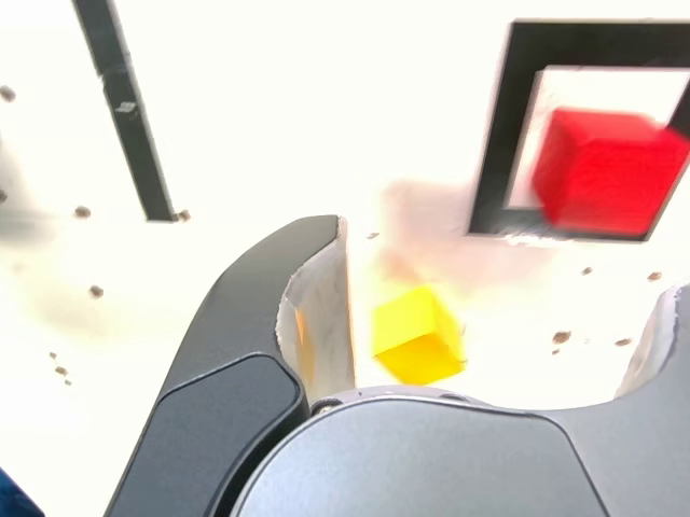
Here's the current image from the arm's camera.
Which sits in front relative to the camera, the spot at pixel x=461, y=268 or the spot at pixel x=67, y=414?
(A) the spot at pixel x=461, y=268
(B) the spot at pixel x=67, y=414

(A) the spot at pixel x=461, y=268

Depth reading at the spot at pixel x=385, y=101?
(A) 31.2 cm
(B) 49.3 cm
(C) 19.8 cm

(C) 19.8 cm

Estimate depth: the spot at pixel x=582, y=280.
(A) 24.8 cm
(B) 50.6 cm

(A) 24.8 cm

